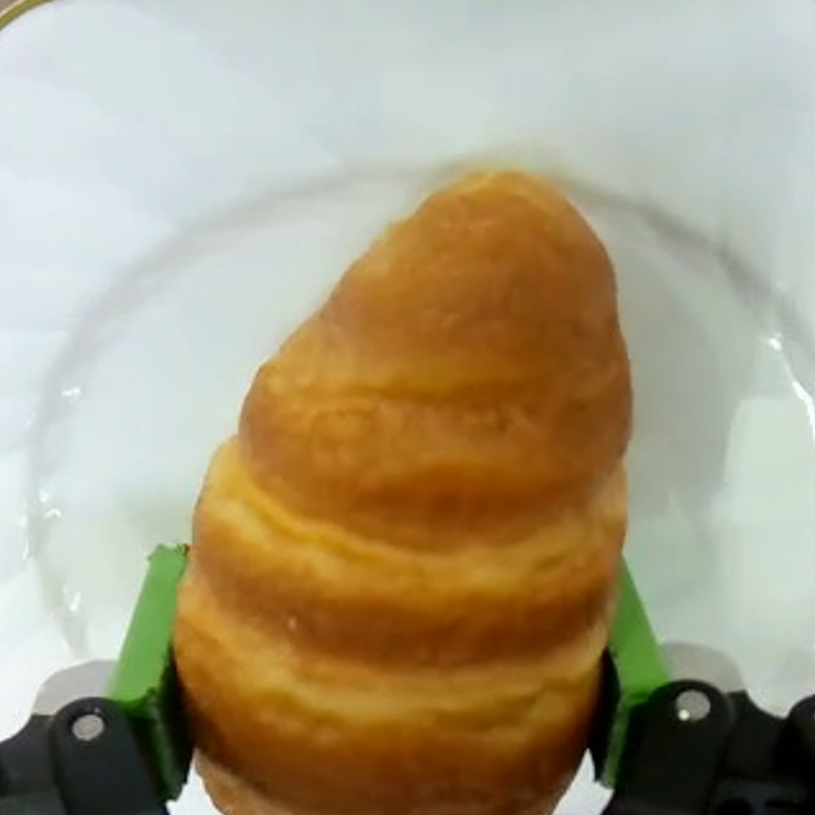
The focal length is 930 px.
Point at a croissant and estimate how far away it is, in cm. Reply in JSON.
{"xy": [395, 611], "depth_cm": 9.9}
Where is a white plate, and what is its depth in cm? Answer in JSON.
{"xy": [98, 221], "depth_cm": 12.5}
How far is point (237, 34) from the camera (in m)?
0.11
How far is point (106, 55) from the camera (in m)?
0.11
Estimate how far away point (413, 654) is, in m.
0.10
